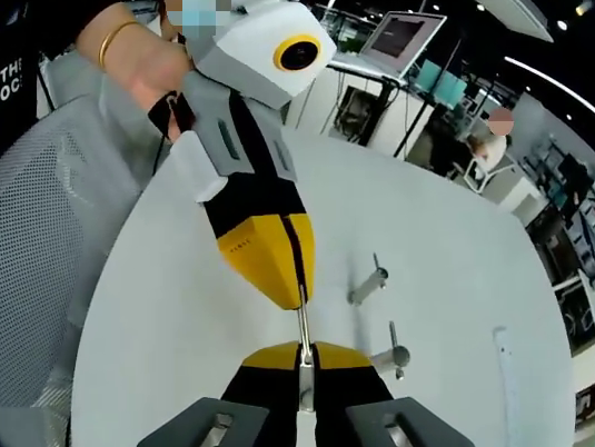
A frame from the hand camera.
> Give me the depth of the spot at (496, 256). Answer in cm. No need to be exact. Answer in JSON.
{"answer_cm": 41}
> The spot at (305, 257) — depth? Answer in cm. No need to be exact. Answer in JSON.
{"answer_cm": 12}
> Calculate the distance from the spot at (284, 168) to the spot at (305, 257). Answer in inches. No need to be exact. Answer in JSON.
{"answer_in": 2}
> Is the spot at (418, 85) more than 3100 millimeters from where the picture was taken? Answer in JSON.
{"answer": false}
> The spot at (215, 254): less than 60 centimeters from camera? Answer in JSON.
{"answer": true}
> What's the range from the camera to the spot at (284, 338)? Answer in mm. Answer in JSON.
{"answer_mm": 205}
